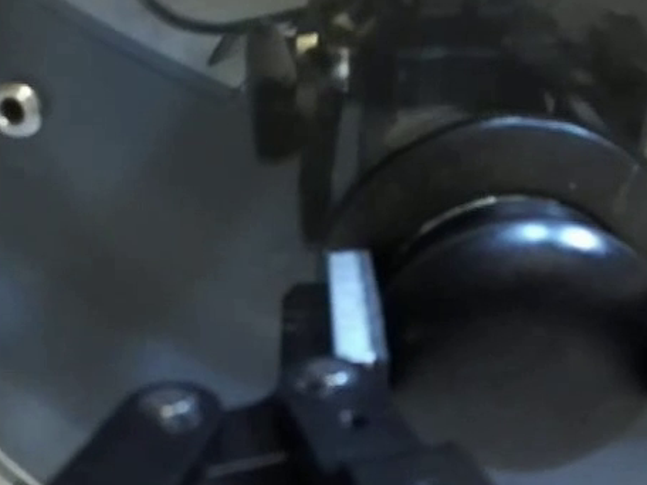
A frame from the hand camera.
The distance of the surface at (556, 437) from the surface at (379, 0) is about 8.0 centimetres.
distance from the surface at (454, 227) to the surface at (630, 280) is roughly 2.6 centimetres
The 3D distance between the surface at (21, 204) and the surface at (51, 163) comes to 1.0 centimetres.
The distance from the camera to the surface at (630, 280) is 15.1 centimetres.
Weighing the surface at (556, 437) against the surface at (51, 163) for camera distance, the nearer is the surface at (556, 437).
